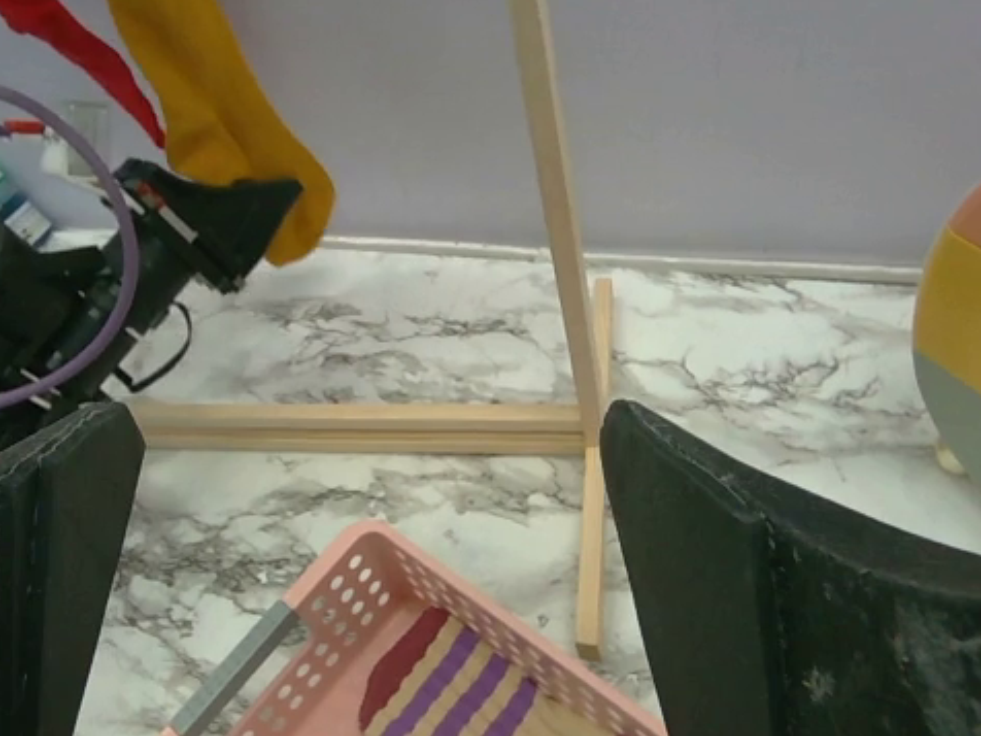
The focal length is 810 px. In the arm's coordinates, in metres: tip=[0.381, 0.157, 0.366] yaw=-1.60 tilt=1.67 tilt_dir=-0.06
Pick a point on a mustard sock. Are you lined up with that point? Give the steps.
Mustard sock: pixel (209, 52)
Going straight down, the gripper lands: below the picture
Gap right in the picture ≈ -0.127 m
Gap up in the picture ≈ 0.364 m
Picture right, in the arm's axes = (cos(yaw), sin(yaw)) = (cos(-1.60), sin(-1.60)) = (-0.029, -1.000)
Picture up, in the arm's axes = (-sin(yaw), cos(yaw)) = (1.000, -0.029)
Move = gap right × picture right + gap up × picture up = -0.127 × (-0.029, -1.000) + 0.364 × (1.000, -0.029) = (0.368, 0.116) m
Goal = tip + move = (0.381, 0.157) + (0.368, 0.116) = (0.749, 0.273) m
Length of the move = √(0.368² + 0.116²) = 0.386 m
Lined up (within 0.02 m)? 0.386 ≥ 0.02, so no
